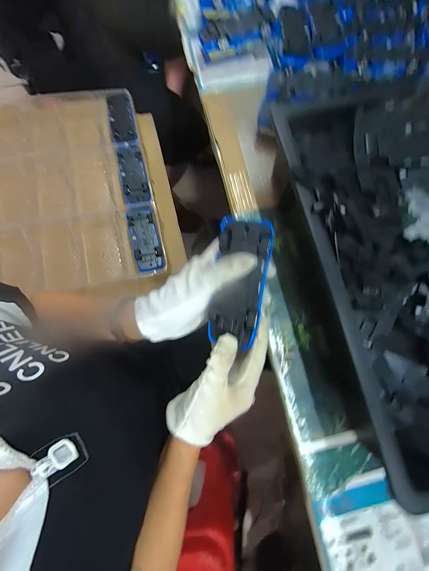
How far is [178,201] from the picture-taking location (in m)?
1.109

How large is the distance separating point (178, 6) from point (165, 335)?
60.1cm

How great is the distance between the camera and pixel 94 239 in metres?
0.505

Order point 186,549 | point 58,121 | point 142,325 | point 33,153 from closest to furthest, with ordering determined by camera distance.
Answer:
point 142,325 → point 186,549 → point 33,153 → point 58,121

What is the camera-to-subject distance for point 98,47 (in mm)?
630

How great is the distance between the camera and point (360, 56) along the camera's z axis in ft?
1.294

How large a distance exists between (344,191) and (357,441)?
315 millimetres

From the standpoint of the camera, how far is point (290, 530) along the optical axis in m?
0.867

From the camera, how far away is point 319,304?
335 mm

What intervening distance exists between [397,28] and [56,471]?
0.761 meters

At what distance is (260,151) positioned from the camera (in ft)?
1.325

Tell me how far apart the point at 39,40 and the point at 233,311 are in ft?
2.858

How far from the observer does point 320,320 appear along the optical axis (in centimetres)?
33.2

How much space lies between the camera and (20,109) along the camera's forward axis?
0.551 metres

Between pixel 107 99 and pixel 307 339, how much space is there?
0.661 meters

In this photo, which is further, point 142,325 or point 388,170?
point 388,170

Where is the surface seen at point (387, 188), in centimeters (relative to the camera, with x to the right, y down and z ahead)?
(21.1, -11.8, 29.1)

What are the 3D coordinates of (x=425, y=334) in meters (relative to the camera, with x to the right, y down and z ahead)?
(0.279, 0.064, 0.315)

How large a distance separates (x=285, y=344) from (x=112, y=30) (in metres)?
0.848

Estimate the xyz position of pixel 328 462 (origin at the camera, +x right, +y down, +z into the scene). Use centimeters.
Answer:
(14.6, 22.6, 30.4)

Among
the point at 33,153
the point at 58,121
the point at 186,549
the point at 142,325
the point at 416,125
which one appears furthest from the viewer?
the point at 58,121

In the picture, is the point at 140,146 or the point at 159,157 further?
the point at 159,157

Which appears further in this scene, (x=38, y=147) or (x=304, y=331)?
(x=38, y=147)
